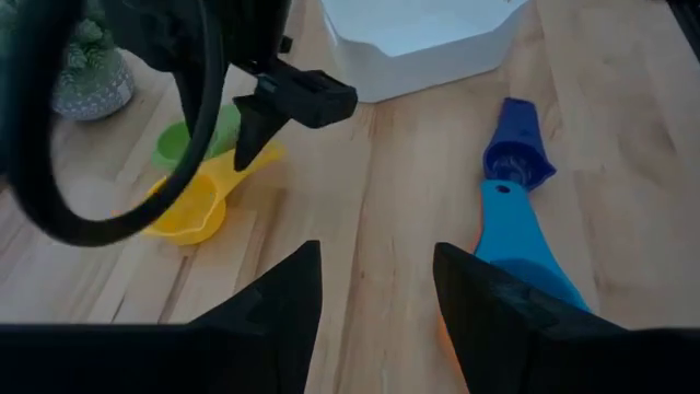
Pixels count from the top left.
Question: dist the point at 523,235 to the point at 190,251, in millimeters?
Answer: Approximately 266 millimeters.

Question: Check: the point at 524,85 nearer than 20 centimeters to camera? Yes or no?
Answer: no

